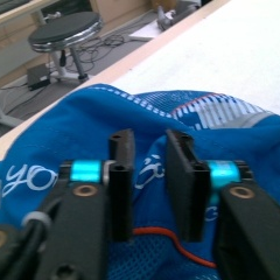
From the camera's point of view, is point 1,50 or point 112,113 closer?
point 112,113

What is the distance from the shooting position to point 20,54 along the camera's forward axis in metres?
1.613

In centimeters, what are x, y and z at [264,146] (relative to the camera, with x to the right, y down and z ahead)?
(6.4, 0.3, 13.4)

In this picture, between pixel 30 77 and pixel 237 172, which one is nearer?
pixel 237 172

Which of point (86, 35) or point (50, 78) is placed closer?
point (86, 35)

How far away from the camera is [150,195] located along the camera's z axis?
0.334ft

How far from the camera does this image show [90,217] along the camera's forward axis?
59mm

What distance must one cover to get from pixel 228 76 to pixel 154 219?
23.7 cm

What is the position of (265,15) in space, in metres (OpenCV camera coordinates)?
(0.197, -0.196, 0.409)

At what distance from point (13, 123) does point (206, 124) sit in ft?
5.088

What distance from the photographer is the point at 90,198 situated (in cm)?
6.6

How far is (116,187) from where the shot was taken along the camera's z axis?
7.8 centimetres

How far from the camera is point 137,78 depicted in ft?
1.090

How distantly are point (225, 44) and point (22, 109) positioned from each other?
66.08 inches

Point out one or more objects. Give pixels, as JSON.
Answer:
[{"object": "cap", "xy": [54, 133]}]

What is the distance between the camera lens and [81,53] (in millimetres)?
2392

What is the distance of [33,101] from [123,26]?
60.02 inches

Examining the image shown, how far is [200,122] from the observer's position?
0.160 meters
